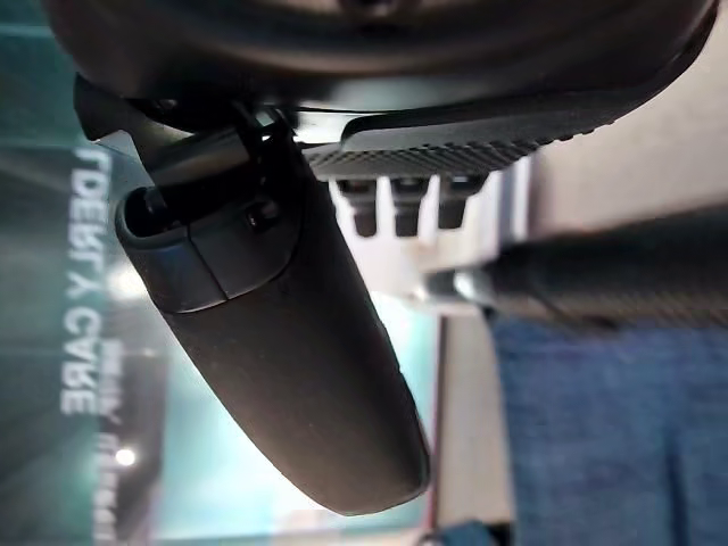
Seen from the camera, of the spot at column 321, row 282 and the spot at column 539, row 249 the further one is the spot at column 539, row 249.
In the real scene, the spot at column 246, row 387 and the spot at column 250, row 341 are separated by 1.2 centimeters, point to point.
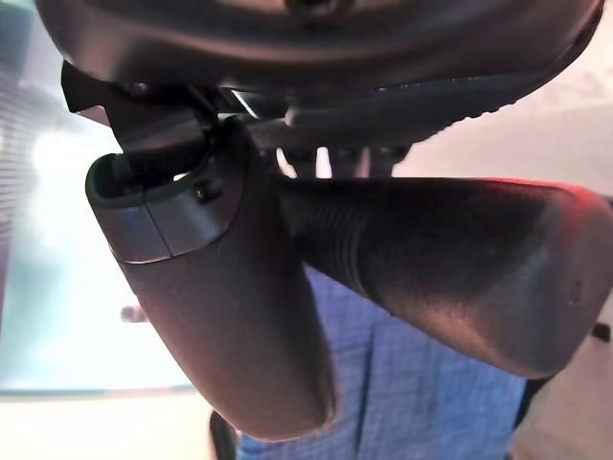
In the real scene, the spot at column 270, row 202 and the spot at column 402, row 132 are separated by 4.2 centimeters, point to point.
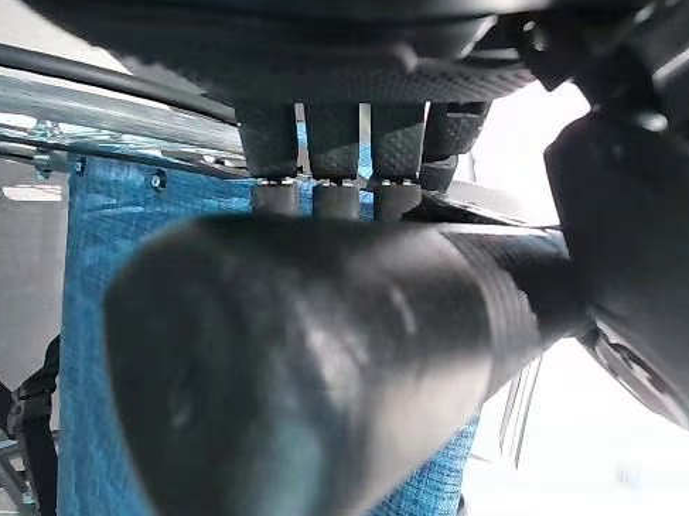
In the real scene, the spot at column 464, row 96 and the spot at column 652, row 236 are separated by 3.9 centimeters, point to point.
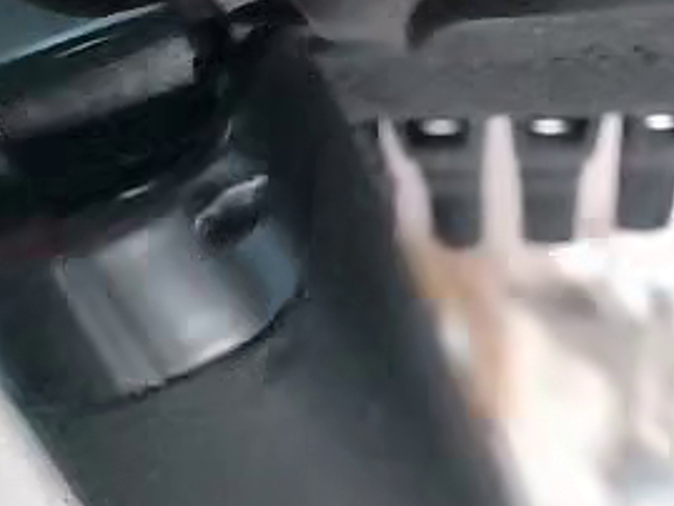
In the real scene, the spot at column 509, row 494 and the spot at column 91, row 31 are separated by 6.0 centimeters, point to point.
